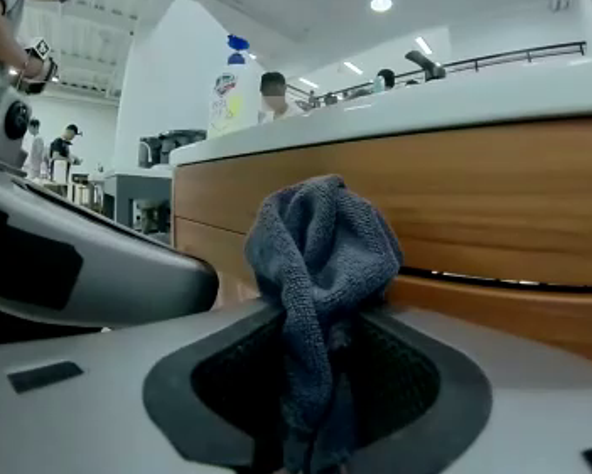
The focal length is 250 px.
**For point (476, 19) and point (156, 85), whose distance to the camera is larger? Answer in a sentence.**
That's point (476, 19).

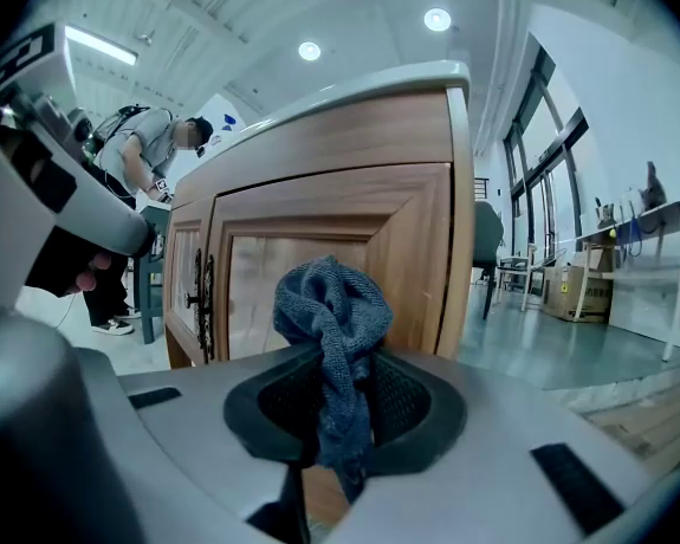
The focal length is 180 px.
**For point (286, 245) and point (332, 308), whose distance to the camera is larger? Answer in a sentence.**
That's point (286, 245).

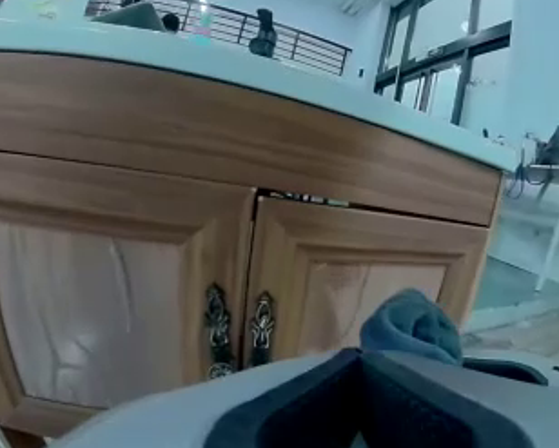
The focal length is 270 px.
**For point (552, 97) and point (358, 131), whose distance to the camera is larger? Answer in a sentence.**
That's point (552, 97).

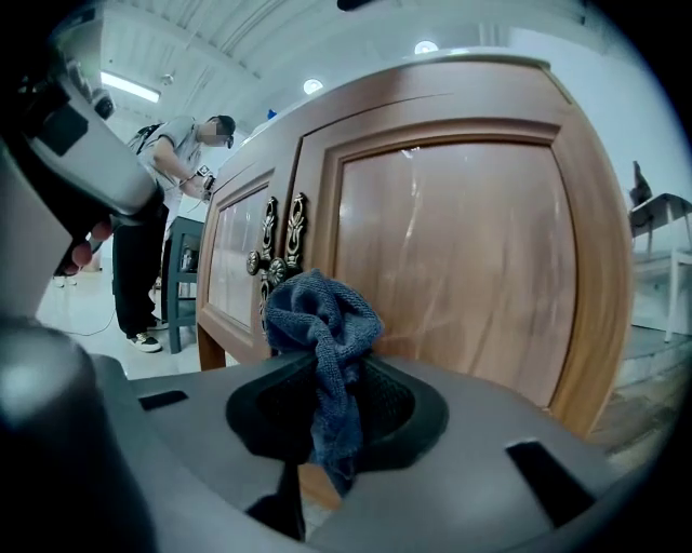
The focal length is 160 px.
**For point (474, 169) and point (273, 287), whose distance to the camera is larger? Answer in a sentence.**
That's point (273, 287).

